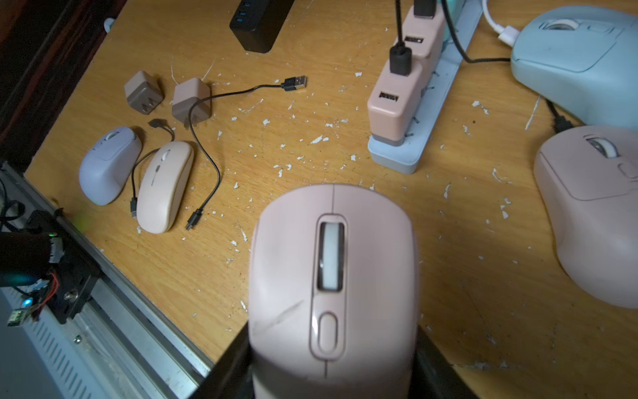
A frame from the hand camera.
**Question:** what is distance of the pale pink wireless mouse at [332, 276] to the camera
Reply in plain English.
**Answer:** I'd say 67 millimeters.

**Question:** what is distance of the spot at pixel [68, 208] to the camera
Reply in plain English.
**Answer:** I'd say 349 millimeters.

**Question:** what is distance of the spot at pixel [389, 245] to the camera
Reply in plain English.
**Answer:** I'd say 70 millimeters.

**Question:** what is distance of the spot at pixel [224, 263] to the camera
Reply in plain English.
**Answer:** I'd say 240 millimeters.

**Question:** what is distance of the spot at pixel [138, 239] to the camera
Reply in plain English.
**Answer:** I'd say 287 millimeters.

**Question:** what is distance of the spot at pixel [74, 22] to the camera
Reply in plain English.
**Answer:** I'd say 458 millimeters.

